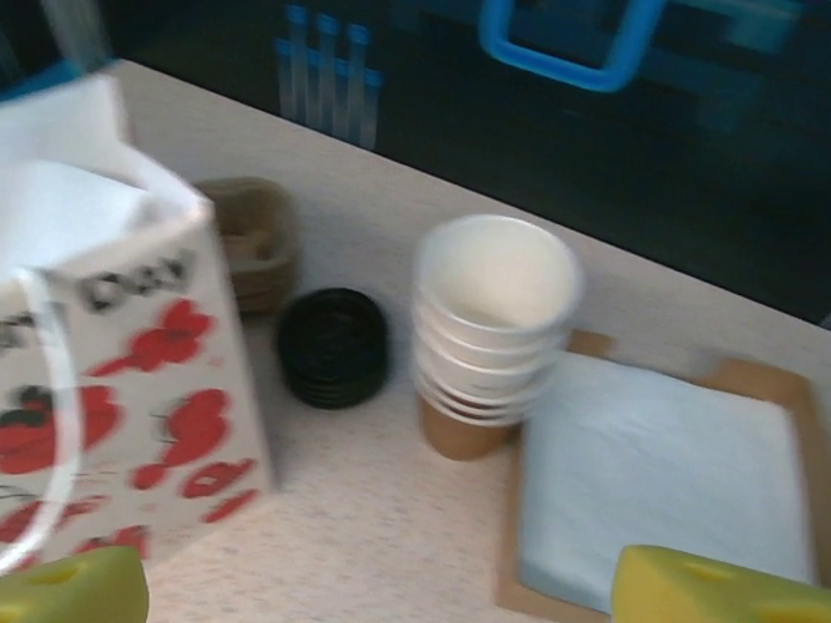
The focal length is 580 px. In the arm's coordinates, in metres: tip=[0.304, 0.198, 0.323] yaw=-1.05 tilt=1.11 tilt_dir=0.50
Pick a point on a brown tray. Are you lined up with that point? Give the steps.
Brown tray: pixel (663, 487)
Where the gripper would land if lowered vertically: below the picture
Gap right in the picture ≈ 0.215 m
Gap up in the picture ≈ 0.145 m
Picture right, in the arm's axes = (cos(yaw), sin(yaw)) = (cos(-1.05), sin(-1.05)) = (0.498, -0.867)
Picture up, in the arm's axes = (-sin(yaw), cos(yaw)) = (0.867, 0.498)
Move = gap right * picture right + gap up * picture up = 0.215 * (0.498, -0.867) + 0.145 * (0.867, 0.498) = (0.233, -0.114) m
Target = tip + move = (0.304, 0.198) + (0.233, -0.114) = (0.537, 0.084) m
Length of the move = sqrt(0.233^2 + (-0.114)^2) = 0.259 m
Lined up (within 0.02 m)? 0.259 >= 0.02, so no
